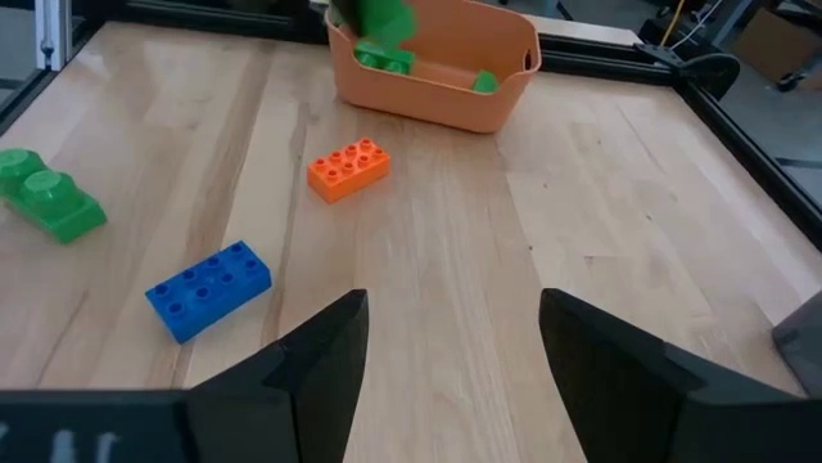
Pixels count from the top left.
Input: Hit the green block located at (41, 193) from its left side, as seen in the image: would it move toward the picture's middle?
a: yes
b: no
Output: a
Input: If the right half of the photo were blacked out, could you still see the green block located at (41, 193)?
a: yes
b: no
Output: a
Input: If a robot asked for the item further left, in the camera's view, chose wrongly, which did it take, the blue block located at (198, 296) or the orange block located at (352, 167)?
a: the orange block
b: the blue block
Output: a
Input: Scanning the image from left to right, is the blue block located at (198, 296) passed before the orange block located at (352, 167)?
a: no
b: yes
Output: b
